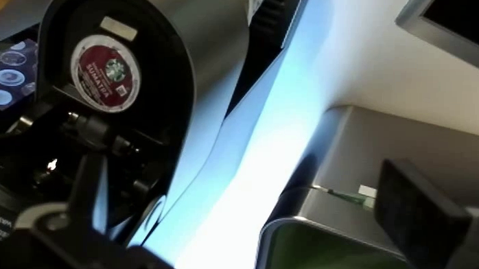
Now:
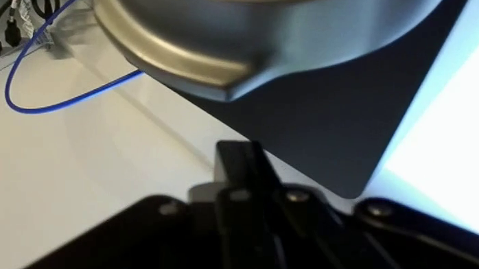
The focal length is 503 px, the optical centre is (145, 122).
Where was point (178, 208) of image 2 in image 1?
on the gripper
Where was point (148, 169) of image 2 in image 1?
out of view
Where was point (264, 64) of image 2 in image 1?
moved
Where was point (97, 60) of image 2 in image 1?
out of view
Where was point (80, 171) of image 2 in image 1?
out of view
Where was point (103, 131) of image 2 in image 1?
out of view
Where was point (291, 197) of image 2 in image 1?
on the gripper
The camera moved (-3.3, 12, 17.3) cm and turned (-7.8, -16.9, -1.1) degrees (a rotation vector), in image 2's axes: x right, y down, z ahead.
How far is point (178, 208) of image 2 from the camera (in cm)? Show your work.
Same point in image 1: it moves with the camera, so can't triangulate
Depth ≈ 12.0 cm
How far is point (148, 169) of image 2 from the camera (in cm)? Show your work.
Same point in image 1: out of view, so can't triangulate
Depth ≈ 79.5 cm
